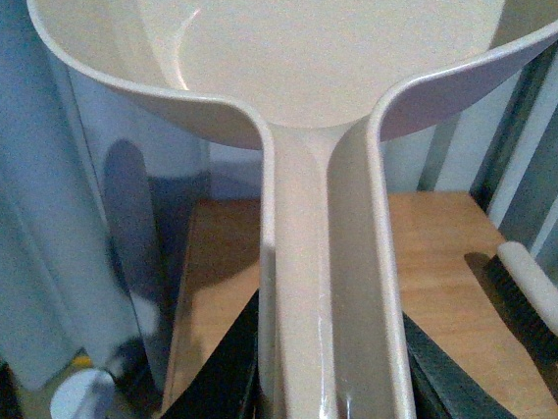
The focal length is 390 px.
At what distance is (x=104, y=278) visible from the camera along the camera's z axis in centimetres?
70.5

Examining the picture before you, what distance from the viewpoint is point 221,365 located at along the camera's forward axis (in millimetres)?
72

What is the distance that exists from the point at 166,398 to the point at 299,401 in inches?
14.44

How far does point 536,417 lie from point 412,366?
16.59 inches

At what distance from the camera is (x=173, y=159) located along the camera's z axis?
609 millimetres

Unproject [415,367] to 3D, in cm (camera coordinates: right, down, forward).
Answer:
(2.7, 3.1, 7.5)

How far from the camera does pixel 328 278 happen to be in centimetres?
9.5

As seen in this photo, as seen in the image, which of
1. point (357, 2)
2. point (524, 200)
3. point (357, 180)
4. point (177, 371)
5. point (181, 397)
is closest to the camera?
point (181, 397)

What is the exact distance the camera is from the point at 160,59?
0.19 meters

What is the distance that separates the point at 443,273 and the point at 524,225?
0.29 m

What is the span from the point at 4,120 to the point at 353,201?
0.58m

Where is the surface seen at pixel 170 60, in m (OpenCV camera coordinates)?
(-0.053, -0.073, 0.193)

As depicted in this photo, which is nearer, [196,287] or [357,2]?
[357,2]

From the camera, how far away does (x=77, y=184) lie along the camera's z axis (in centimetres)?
61.3

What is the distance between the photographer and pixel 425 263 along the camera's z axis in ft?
1.79

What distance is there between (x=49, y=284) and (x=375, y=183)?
0.84 m

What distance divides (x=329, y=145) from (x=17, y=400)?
1.05 m

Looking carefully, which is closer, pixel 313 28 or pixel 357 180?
pixel 357 180

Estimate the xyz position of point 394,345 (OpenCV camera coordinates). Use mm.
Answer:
(21, 24, 69)

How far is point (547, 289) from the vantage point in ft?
1.41

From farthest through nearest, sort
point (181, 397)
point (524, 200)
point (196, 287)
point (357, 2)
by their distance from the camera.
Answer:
point (524, 200)
point (196, 287)
point (357, 2)
point (181, 397)

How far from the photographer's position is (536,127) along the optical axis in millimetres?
578

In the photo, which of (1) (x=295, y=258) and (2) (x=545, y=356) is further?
(2) (x=545, y=356)
